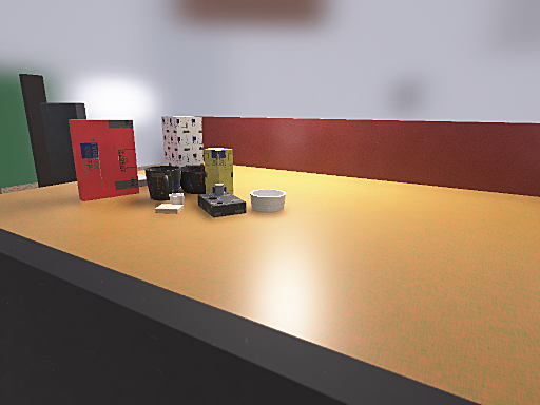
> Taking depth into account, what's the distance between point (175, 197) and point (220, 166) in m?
0.143
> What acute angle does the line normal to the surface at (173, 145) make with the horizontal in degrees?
0
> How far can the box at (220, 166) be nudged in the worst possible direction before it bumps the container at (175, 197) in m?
0.086
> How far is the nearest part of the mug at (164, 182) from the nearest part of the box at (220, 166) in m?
0.065
